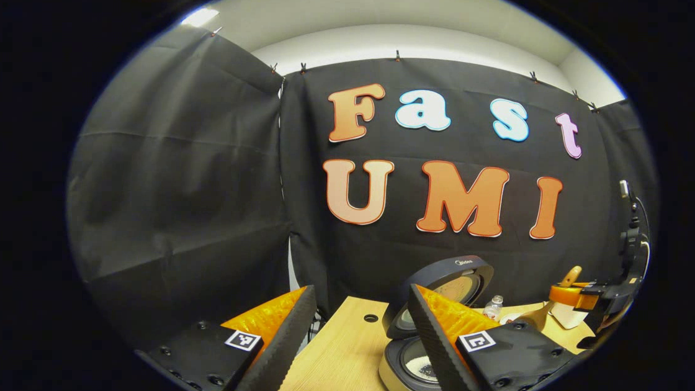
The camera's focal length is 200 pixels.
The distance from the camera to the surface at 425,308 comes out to 9.7 cm.
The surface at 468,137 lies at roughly 66.4 cm from the camera.
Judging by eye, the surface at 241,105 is 71.0 cm from the camera.
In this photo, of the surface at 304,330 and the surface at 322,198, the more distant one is the surface at 322,198.
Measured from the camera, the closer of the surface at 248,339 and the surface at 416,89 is the surface at 248,339.
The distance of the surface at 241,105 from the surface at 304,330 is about 94.2 cm.
